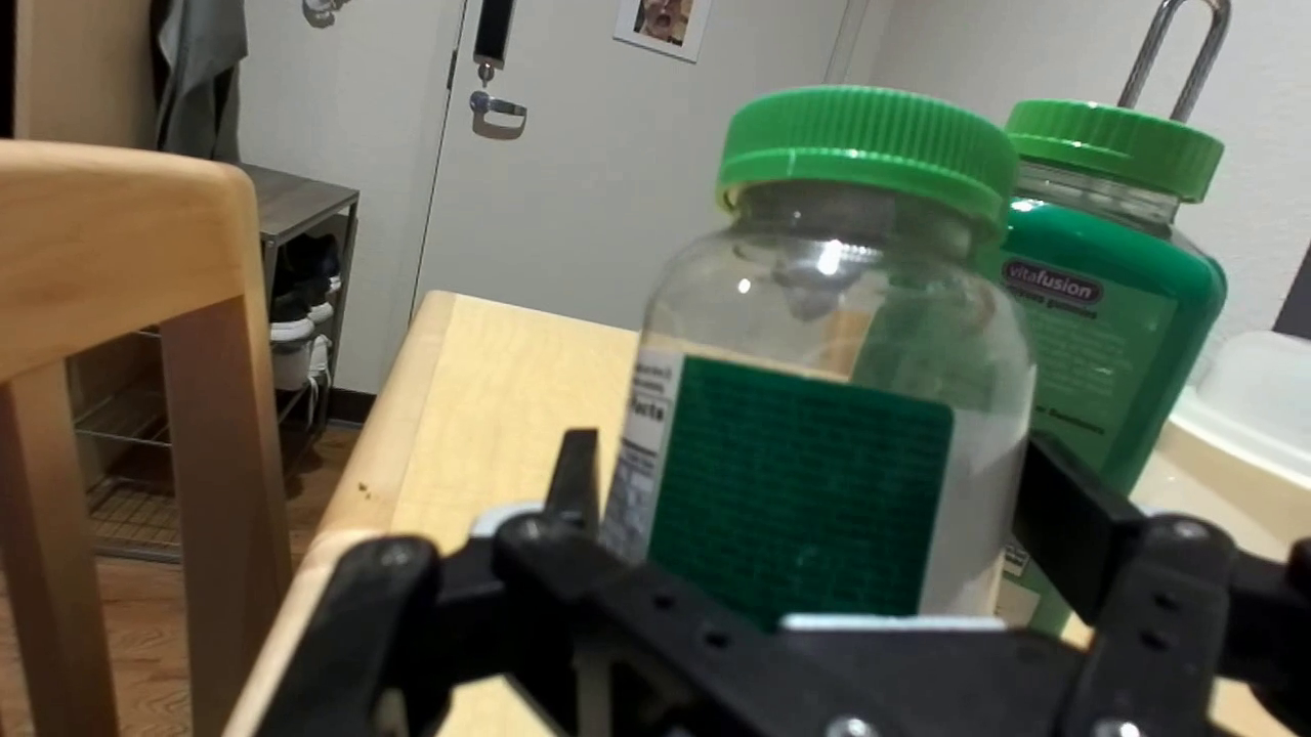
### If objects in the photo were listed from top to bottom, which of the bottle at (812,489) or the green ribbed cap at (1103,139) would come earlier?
The green ribbed cap.

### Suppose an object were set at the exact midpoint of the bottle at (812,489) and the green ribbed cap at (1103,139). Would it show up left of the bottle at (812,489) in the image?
No.

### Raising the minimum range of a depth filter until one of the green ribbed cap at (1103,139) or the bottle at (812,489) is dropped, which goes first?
The bottle.

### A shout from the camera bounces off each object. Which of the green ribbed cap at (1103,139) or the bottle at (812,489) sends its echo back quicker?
The bottle.

